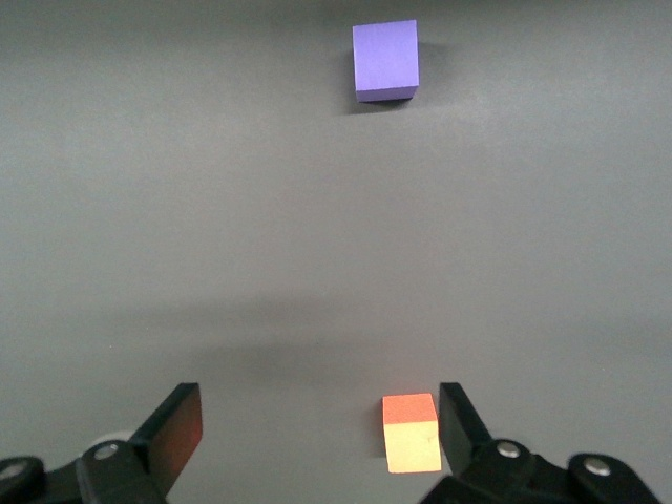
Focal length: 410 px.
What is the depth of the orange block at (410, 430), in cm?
45.7
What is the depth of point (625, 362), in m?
0.478
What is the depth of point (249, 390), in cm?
52.5
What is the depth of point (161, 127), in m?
0.474
